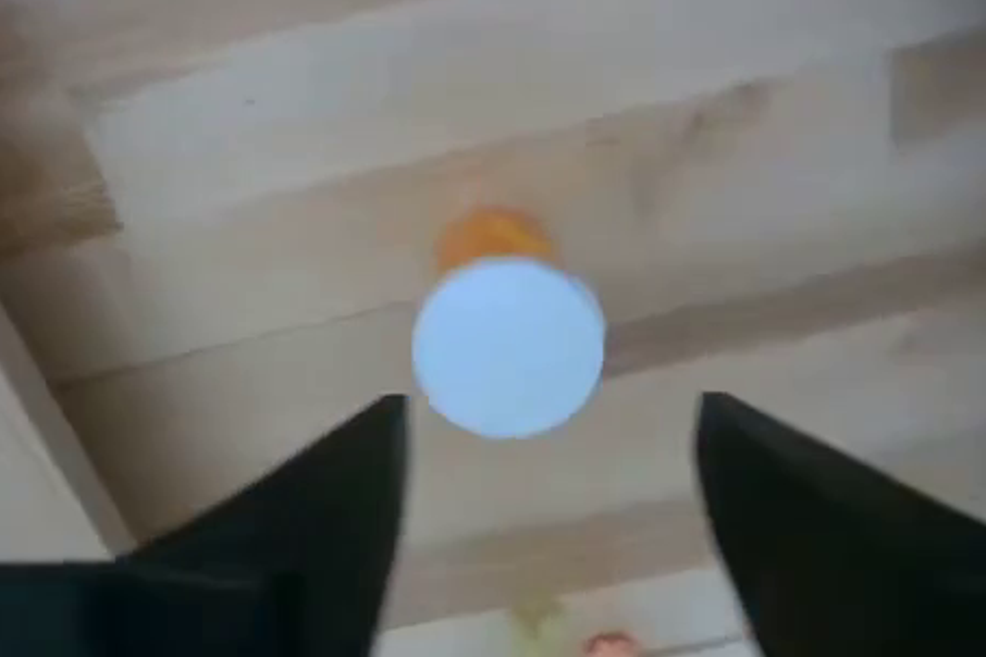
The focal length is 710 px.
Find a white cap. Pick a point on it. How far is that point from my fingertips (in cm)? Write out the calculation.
Where the fingertips would meet: pixel (554, 423), depth ≈ 10.9 cm
White cap: pixel (512, 325), depth ≈ 16.3 cm
Forward = object depth − fingertip depth = 16.3 − 10.9 = 5.4 cm
Right of the fingertips ≈ -0.4 cm
Down from the fingertips ≈ -1.3 cm
Total distance = √(forward² + right² + down²) = √(5.4² + (-0.4)² + (-1.3)²) = 5.6 cm
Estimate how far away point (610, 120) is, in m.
0.211
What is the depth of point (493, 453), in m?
0.253
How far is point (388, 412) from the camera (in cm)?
9.9
